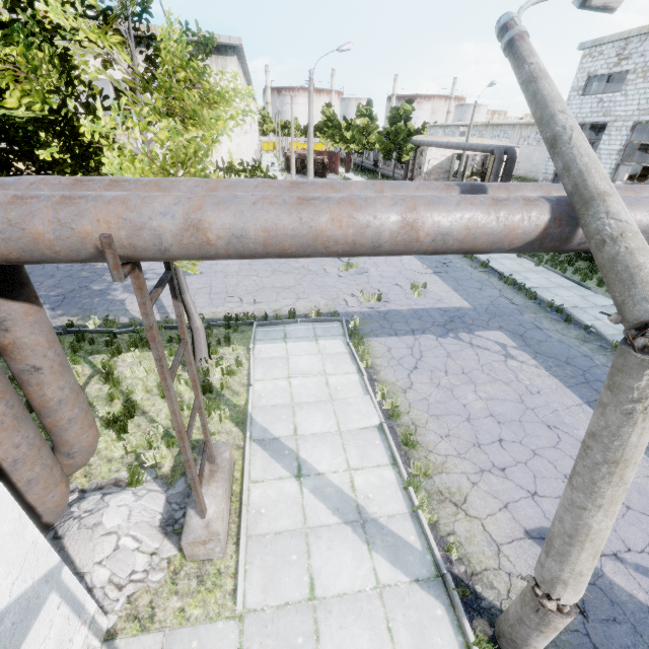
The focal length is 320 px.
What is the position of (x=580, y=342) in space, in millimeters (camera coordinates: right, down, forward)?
(8711, 604, 11039)

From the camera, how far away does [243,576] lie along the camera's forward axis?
195 inches

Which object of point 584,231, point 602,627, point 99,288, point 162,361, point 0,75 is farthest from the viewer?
point 99,288

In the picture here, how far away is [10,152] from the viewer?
20.7ft

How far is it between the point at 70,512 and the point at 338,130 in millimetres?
72487

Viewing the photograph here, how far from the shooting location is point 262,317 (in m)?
11.8

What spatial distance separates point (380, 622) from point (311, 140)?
2301 cm

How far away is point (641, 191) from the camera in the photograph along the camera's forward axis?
4.33 m

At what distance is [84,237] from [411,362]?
8.67 metres

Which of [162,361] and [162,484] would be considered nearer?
[162,361]

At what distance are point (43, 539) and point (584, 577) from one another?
559 centimetres

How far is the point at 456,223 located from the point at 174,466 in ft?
21.9

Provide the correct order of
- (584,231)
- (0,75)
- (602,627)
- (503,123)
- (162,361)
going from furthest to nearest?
(503,123) > (0,75) > (602,627) > (162,361) > (584,231)

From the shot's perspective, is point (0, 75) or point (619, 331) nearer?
point (0, 75)

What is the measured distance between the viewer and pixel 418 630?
449 cm

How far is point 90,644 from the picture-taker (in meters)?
4.04

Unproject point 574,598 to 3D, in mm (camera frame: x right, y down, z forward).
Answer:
(2671, 2931, 3467)

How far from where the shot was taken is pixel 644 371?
256 centimetres

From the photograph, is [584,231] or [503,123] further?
[503,123]

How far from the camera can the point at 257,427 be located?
24.4 ft

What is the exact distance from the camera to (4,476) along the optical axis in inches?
146

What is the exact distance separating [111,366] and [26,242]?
755 cm

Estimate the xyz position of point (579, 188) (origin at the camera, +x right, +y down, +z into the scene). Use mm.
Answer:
(2378, -1272, 3025)
